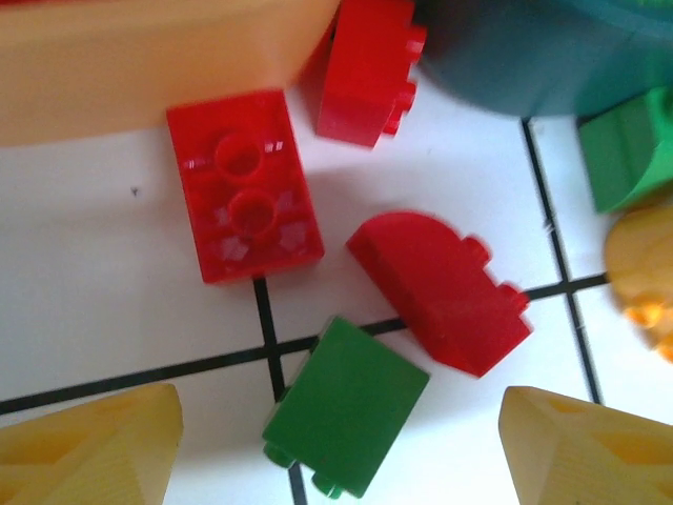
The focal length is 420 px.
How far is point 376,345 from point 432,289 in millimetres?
23

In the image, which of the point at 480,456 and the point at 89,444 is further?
the point at 480,456

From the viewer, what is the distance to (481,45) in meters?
0.114

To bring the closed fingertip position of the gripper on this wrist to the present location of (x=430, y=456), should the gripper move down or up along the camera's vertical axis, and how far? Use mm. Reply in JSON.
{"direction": "down", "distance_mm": 27}

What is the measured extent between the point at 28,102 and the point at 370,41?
82mm

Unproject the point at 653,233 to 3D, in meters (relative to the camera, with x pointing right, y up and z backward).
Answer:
(0.095, 0.007, -0.123)

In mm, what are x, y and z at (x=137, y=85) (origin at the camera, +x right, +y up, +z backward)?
(-45, 39, -95)

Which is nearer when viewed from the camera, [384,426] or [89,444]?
[89,444]

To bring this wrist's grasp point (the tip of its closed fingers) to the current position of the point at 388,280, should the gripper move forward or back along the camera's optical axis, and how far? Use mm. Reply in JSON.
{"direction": "forward", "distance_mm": 20}

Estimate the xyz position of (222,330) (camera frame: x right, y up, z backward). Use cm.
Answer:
(-3.4, -2.3, -12.6)

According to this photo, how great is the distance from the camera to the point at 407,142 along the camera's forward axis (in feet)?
0.457

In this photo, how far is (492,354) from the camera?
102 millimetres

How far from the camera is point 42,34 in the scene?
6.7cm

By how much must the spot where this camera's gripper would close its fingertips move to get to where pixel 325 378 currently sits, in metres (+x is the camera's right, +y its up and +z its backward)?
(-0.004, 0.001, -0.018)

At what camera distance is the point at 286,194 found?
111mm

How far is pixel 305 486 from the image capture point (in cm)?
12.2

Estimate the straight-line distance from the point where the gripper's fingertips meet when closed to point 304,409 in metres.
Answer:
0.020

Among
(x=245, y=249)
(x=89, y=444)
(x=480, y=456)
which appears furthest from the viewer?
(x=480, y=456)

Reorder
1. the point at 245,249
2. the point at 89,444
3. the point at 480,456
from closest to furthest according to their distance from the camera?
the point at 89,444 < the point at 245,249 < the point at 480,456

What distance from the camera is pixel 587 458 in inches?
2.51

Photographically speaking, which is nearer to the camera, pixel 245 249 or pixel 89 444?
pixel 89 444

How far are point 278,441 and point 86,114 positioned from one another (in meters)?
0.098

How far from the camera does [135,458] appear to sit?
0.074 metres

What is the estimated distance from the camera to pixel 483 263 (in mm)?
107

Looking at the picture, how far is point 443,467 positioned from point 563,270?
0.075m

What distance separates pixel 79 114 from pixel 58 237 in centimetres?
4.1

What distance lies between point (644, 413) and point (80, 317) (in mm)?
181
